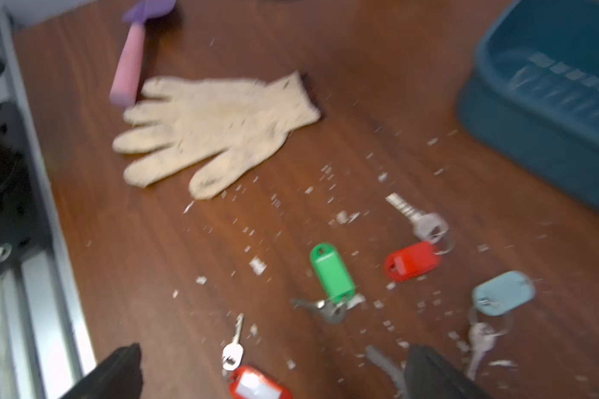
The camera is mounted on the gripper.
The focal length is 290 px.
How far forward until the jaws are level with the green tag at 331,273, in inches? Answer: approximately 5.1 in
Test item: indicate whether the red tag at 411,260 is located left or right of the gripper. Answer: right
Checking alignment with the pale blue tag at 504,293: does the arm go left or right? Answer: right
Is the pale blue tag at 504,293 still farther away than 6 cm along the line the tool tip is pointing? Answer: yes
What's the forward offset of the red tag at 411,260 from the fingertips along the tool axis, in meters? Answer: approximately 0.130 m
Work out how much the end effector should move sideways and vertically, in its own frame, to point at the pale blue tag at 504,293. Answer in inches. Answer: right: 7.5 in / down: 3.0 in
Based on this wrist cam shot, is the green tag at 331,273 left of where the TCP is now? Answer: no
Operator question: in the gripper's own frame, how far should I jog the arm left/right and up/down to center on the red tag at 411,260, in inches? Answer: right: 4.8 in / down: 2.4 in
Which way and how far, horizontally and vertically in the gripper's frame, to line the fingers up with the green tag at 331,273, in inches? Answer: right: 2.3 in / down: 2.9 in
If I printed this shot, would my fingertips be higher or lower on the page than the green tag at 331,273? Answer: lower
